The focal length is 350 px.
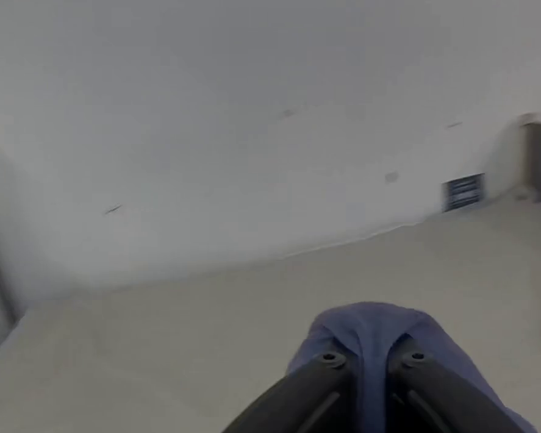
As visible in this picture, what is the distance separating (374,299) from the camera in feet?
2.667

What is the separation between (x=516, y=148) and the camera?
1.148 metres

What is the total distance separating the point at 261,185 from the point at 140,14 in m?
0.708

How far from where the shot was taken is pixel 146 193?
45.46 inches

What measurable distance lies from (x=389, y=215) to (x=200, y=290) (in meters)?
0.709

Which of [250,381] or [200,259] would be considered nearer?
[250,381]

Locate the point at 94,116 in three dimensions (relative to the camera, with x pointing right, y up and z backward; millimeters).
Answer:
(-612, 313, -1074)

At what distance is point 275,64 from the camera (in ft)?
3.454

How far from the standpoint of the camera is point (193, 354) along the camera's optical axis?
0.767m

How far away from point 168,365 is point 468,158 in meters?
1.222

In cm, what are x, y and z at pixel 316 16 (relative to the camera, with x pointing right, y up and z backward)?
(12.2, 65.2, -100.7)

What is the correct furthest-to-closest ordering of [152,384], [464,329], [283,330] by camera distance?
1. [283,330]
2. [152,384]
3. [464,329]

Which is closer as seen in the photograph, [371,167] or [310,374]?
[310,374]

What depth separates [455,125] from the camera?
113.1 centimetres

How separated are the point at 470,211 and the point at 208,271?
988mm

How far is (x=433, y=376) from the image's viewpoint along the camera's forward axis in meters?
0.079

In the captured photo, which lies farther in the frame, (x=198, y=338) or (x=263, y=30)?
(x=263, y=30)

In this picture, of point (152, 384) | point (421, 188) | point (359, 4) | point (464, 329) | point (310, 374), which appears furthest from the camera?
point (421, 188)

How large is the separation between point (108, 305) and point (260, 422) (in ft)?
3.803

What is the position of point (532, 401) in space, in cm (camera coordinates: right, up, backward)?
(39.5, -32.1, -40.1)

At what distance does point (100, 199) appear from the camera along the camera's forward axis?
45.46 inches

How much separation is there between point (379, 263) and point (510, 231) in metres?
0.439

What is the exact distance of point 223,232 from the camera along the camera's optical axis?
120.3 centimetres
